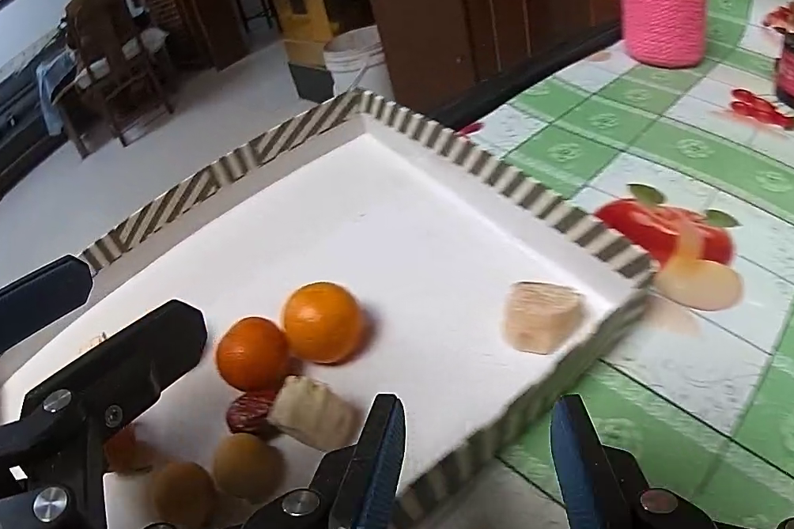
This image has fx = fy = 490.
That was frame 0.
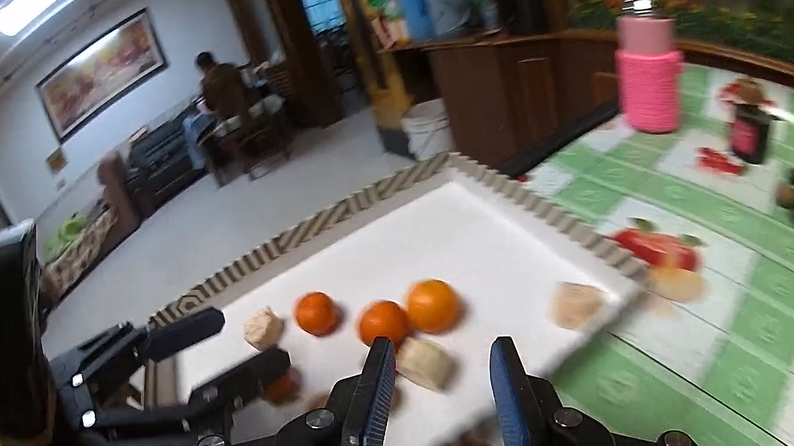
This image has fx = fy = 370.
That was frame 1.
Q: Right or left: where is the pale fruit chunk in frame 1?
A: Right.
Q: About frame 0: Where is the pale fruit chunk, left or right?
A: Right.
